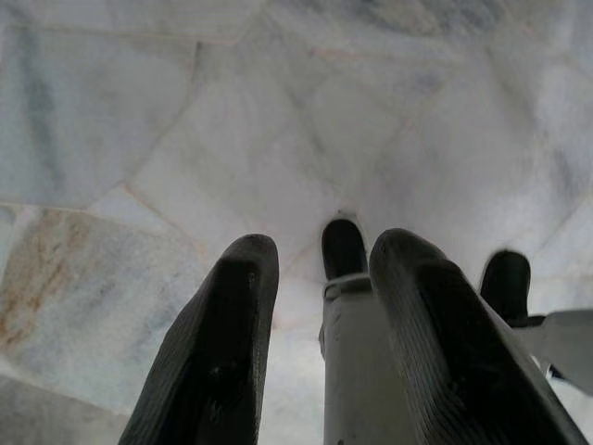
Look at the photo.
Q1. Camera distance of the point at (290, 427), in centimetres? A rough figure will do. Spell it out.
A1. sixty-seven centimetres

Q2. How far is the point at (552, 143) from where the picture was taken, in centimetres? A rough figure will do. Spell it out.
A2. sixty-five centimetres

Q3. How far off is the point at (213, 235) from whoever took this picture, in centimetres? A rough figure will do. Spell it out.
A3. sixty-seven centimetres

